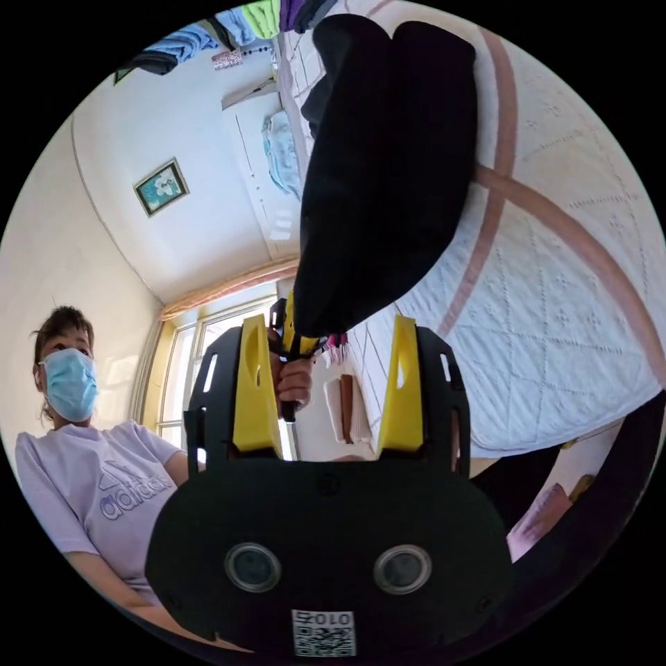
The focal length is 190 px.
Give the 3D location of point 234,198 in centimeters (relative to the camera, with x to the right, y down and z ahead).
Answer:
(-92.2, -131.5, 138.2)

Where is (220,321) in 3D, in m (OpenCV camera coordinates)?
(-1.495, -0.246, 2.308)

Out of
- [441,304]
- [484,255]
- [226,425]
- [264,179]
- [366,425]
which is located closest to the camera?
[226,425]

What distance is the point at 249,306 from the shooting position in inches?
89.76

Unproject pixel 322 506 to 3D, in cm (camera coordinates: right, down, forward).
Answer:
(-0.3, 4.4, 4.0)

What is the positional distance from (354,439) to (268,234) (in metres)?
1.969

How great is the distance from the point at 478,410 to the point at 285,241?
7.051 ft

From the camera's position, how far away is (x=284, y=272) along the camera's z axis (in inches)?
77.12

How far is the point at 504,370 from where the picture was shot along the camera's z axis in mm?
115

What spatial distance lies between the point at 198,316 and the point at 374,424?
8.670 feet

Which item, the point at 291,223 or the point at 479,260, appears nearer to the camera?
the point at 479,260

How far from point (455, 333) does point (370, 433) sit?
778 mm

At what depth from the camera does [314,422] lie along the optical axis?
3.869 feet

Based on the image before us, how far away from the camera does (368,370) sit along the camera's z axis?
0.671m

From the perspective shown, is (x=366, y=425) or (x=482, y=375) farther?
(x=366, y=425)

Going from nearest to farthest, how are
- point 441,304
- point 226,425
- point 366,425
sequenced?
point 226,425, point 441,304, point 366,425

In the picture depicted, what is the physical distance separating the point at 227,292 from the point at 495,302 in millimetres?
2314

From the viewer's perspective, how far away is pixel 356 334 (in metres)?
0.719

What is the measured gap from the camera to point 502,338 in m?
0.112

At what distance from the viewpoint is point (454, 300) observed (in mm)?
159

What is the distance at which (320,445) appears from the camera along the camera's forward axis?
1102mm

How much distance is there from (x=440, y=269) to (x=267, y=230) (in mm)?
2032

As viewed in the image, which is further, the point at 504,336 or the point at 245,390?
the point at 504,336
